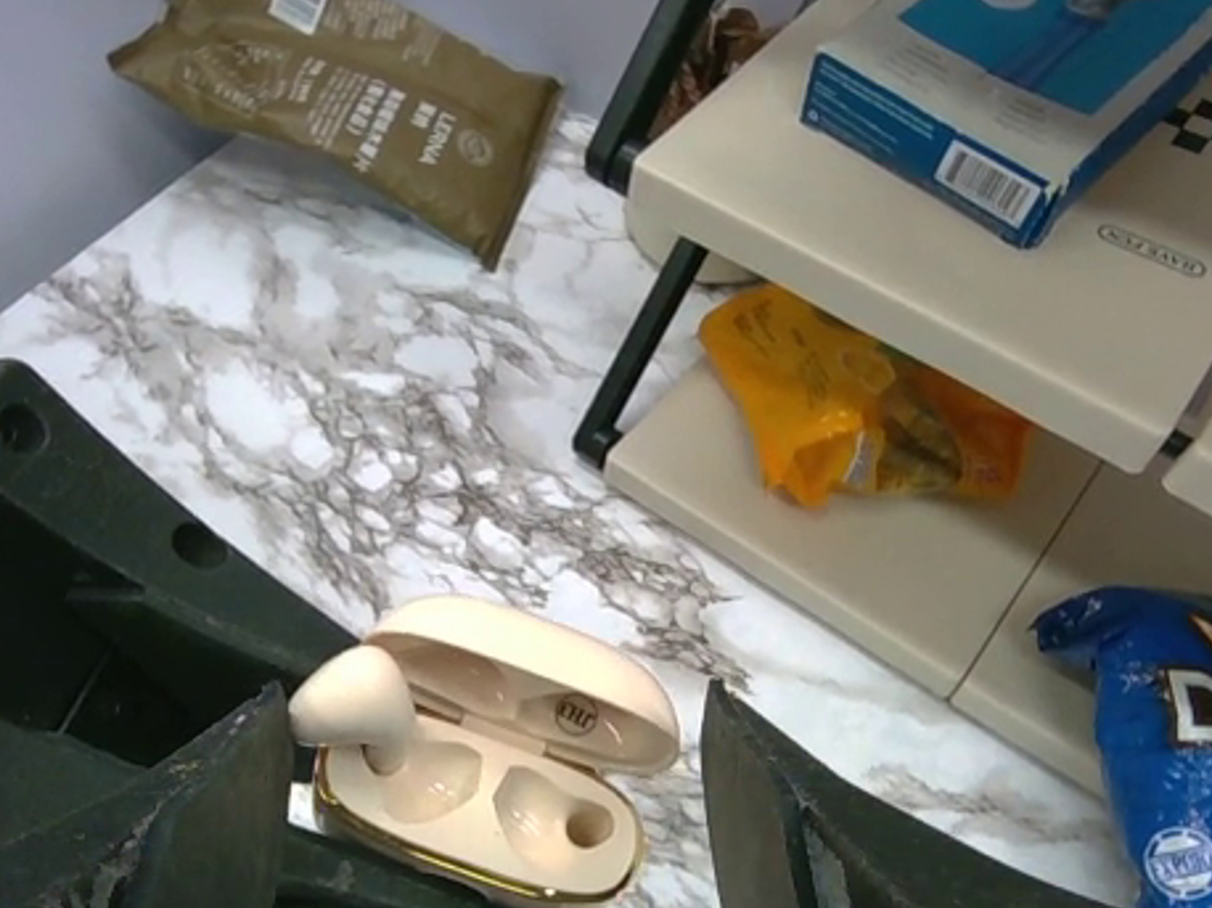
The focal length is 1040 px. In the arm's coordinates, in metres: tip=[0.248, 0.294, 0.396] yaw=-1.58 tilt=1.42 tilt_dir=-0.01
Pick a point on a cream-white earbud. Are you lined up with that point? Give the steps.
Cream-white earbud: pixel (358, 700)
Where the gripper would land if lowered vertically: (501, 771)
Offset right in the picture ≈ -0.021 m
Offset up in the picture ≈ 0.005 m
Picture right, in the arm's axes = (cos(yaw), sin(yaw)) = (cos(-1.58), sin(-1.58)) = (-0.009, -1.000)
Picture up, in the arm's axes = (-sin(yaw), cos(yaw)) = (1.000, -0.009)
Move = offset right · picture right + offset up · picture up = -0.021 · (-0.009, -1.000) + 0.005 · (1.000, -0.009) = (0.005, 0.021) m
Target = tip + move = (0.248, 0.294) + (0.005, 0.021) = (0.253, 0.315) m
Length of the move = √(0.005² + 0.021²) = 0.022 m
Lined up (within 0.02 m)? 0.022 ≥ 0.02, so no
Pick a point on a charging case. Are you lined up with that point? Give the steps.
Charging case: pixel (498, 803)
Where the gripper would land if lowered vertically: (501, 771)
Offset right in the picture ≈ -0.001 m
Offset up in the picture ≈ -0.005 m
Picture right, in the arm's axes = (cos(yaw), sin(yaw)) = (cos(-1.58), sin(-1.58)) = (-0.009, -1.000)
Picture up, in the arm's axes = (-sin(yaw), cos(yaw)) = (1.000, -0.009)
Move = offset right · picture right + offset up · picture up = -0.001 · (-0.009, -1.000) + (-0.005) · (1.000, -0.009) = (-0.005, 0.001) m
Target = tip + move = (0.248, 0.294) + (-0.005, 0.001) = (0.243, 0.295) m
Length of the move = √((-0.005)² + 0.001²) = 0.005 m
Lined up (within 0.02 m)? 0.005 < 0.02, so yes
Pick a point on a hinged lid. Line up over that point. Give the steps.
Hinged lid: pixel (488, 660)
Where the gripper would land if lowered vertically: (501, 771)
Offset right in the picture ≈ -0.002 m
Offset up in the picture ≈ 0.012 m
Picture right, in the arm's axes = (cos(yaw), sin(yaw)) = (cos(-1.58), sin(-1.58)) = (-0.009, -1.000)
Picture up, in the arm's axes = (-sin(yaw), cos(yaw)) = (1.000, -0.009)
Move = offset right · picture right + offset up · picture up = -0.002 · (-0.009, -1.000) + 0.012 · (1.000, -0.009) = (0.012, 0.002) m
Target = tip + move = (0.248, 0.294) + (0.012, 0.002) = (0.260, 0.296) m
Length of the move = √(0.012² + 0.002²) = 0.012 m
Already lined up (within 0.02 m)? 0.012 < 0.02, so yes
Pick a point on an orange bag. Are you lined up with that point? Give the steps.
Orange bag: pixel (845, 414)
Where the gripper would land if lowered vertically: (501, 771)
Offset right in the picture ≈ 0.161 m
Offset up in the picture ≈ 0.283 m
Picture right, in the arm's axes = (cos(yaw), sin(yaw)) = (cos(-1.58), sin(-1.58)) = (-0.009, -1.000)
Picture up, in the arm's axes = (-sin(yaw), cos(yaw)) = (1.000, -0.009)
Move = offset right · picture right + offset up · picture up = 0.161 · (-0.009, -1.000) + 0.283 · (1.000, -0.009) = (0.282, -0.164) m
Target = tip + move = (0.248, 0.294) + (0.282, -0.164) = (0.530, 0.130) m
Length of the move = √(0.282² + (-0.164)²) = 0.326 m
Lined up (within 0.02 m)? 0.326 ≥ 0.02, so no
